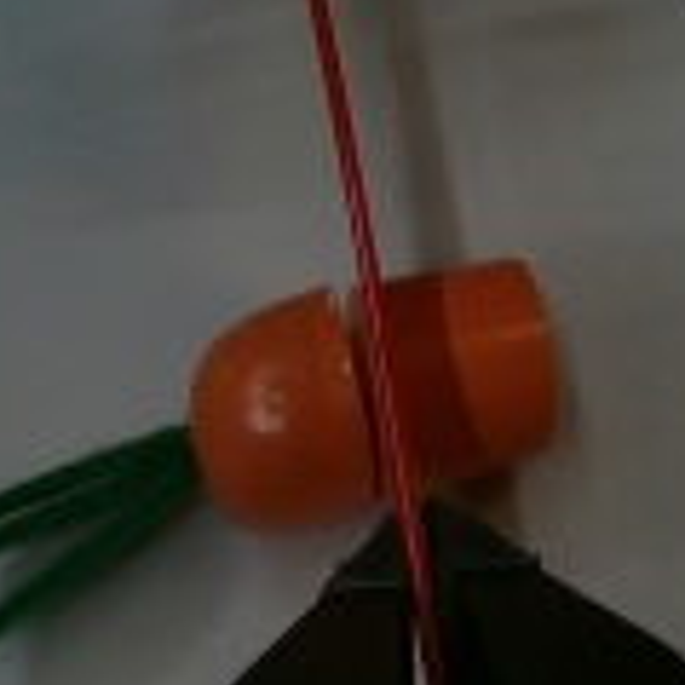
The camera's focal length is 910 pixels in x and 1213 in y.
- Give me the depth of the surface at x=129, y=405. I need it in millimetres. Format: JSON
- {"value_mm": 216}
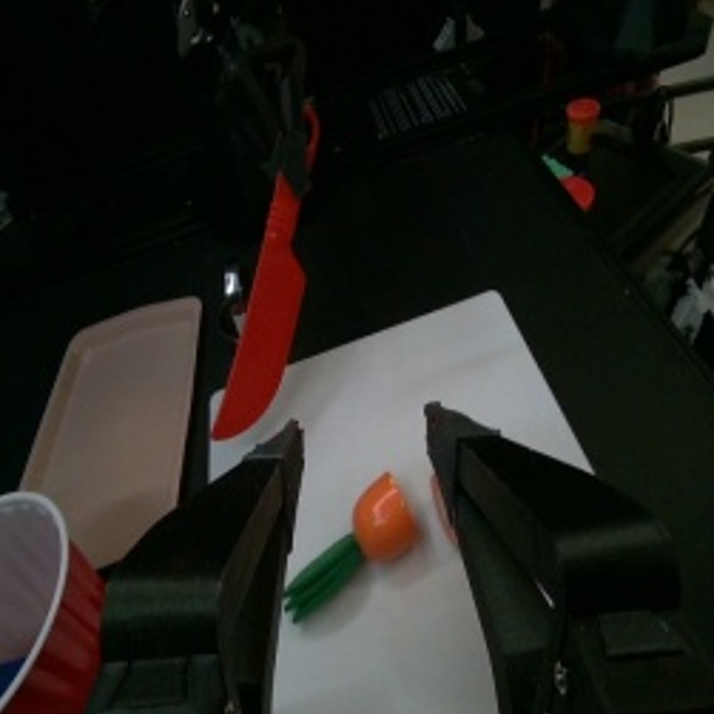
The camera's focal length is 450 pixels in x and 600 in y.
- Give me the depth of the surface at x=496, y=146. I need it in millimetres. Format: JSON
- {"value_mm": 511}
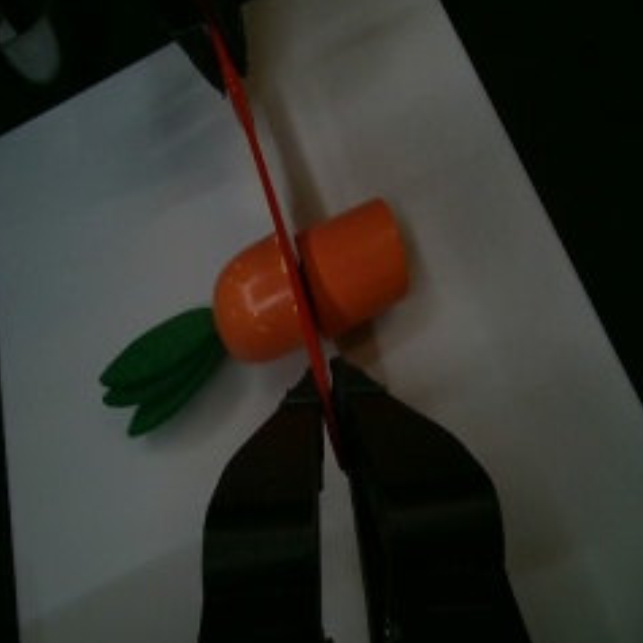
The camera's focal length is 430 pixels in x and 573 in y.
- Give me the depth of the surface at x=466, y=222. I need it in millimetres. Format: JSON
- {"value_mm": 183}
